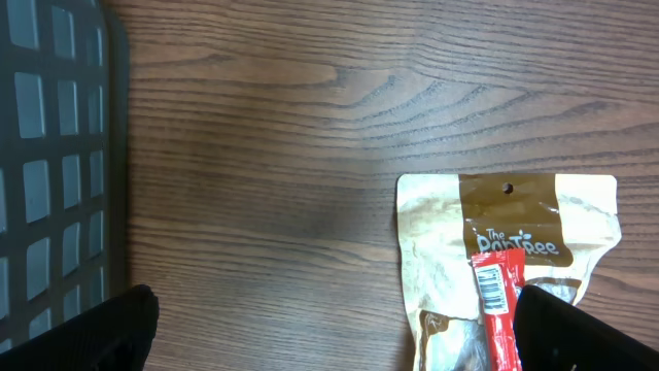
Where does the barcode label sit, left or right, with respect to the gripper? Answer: Right.
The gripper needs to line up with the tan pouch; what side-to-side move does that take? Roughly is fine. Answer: Right 153 millimeters.
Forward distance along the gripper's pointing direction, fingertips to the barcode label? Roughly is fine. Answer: Around 102 millimeters.
